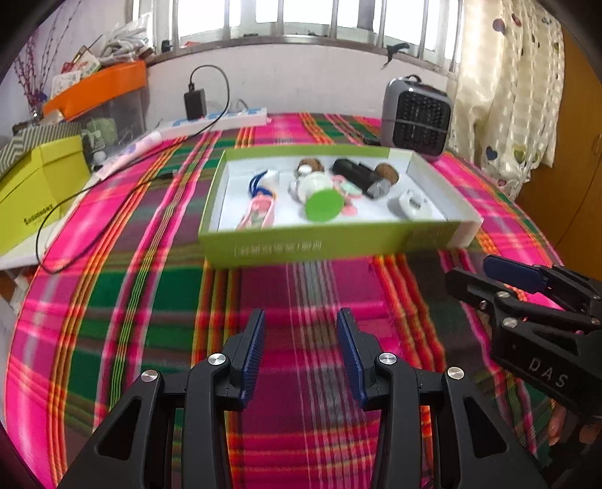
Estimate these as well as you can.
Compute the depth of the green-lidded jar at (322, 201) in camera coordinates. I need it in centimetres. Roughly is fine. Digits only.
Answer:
19
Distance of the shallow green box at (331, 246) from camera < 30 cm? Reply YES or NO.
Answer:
YES
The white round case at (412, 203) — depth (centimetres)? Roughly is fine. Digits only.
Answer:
21
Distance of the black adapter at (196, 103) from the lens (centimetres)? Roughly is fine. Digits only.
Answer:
36
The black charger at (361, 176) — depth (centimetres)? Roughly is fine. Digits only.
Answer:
23
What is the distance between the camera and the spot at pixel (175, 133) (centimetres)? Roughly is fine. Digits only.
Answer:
38
